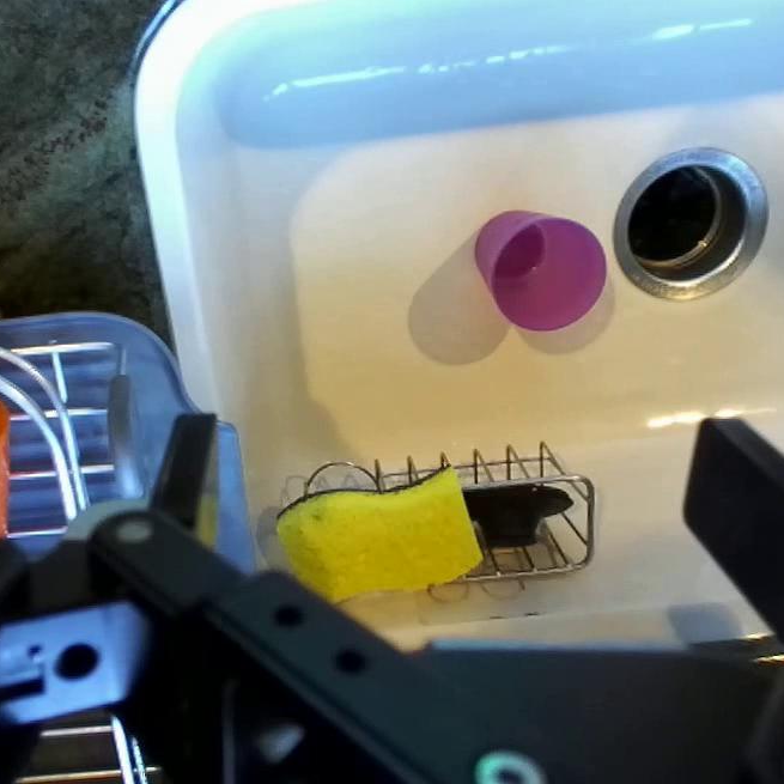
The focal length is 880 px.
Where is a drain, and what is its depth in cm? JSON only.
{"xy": [691, 223], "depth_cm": 67.1}
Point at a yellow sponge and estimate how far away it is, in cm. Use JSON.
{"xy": [366, 540], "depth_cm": 55.6}
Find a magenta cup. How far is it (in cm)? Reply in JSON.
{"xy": [536, 249], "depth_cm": 66.0}
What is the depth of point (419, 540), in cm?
55.5
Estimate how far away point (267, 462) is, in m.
0.725
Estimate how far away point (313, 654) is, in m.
0.086
